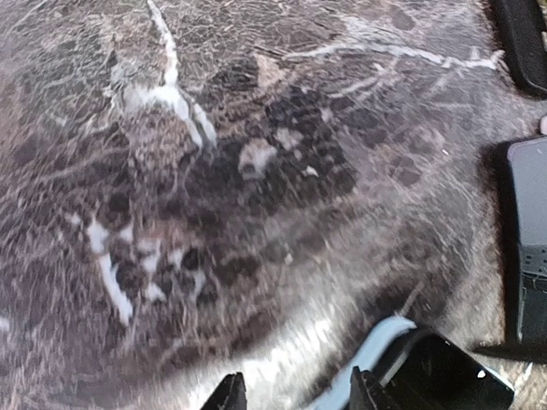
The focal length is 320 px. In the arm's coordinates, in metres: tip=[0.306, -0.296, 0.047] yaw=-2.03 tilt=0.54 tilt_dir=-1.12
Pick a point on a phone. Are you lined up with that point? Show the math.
Phone: at (529, 169)
Spot straight below the gripper: (270, 350)
Gap right in the image ≈ 0.159 m
Gap up in the image ≈ 0.080 m
Image right, in the arm's axes = (cos(yaw), sin(yaw)) = (cos(-2.03), sin(-2.03)) = (-0.443, -0.896)
Image up, in the arm's axes = (-sin(yaw), cos(yaw)) = (0.896, -0.443)
Move = gap right * image right + gap up * image up = 0.159 * (-0.443, -0.896) + 0.080 * (0.896, -0.443) = (0.001, -0.178) m
Goal = tip + move = (0.306, -0.296) + (0.001, -0.178) = (0.307, -0.474) m
Length of the move = sqrt(0.001^2 + (-0.178)^2) = 0.178 m
Lined up (within 0.02 m)? 0.178 >= 0.02, so no
